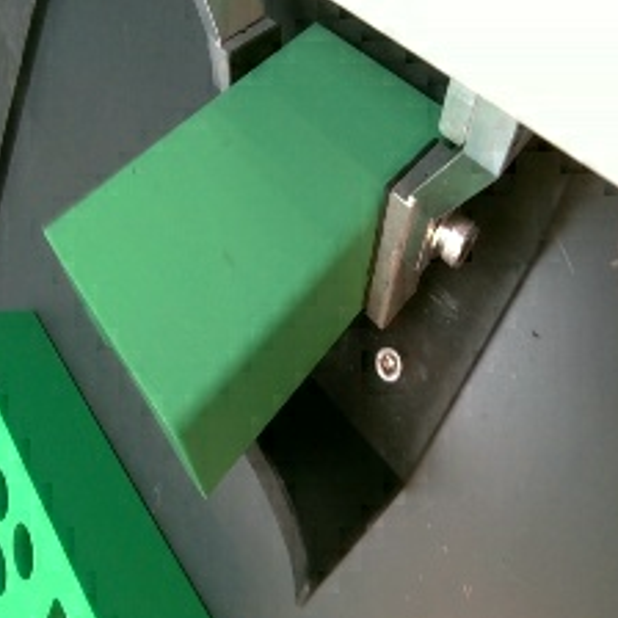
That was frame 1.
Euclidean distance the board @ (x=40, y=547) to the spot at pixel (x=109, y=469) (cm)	4
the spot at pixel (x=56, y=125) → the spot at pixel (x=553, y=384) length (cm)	31
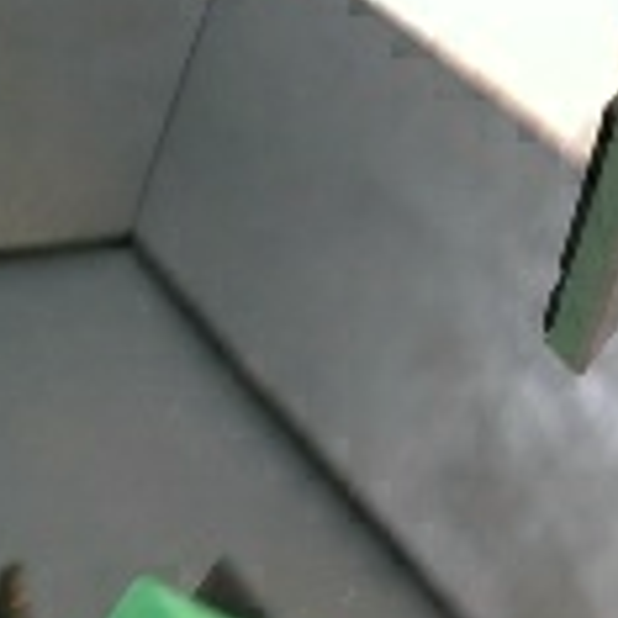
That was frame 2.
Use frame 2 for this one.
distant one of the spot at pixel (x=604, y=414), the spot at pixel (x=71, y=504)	spot at pixel (x=604, y=414)
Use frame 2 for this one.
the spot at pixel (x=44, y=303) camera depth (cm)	44
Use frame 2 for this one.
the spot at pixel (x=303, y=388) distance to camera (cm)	45
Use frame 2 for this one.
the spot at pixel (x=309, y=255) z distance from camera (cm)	48
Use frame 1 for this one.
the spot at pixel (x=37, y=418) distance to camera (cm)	24
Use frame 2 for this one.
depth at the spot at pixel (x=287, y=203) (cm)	50
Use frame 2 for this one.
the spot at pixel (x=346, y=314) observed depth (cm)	46
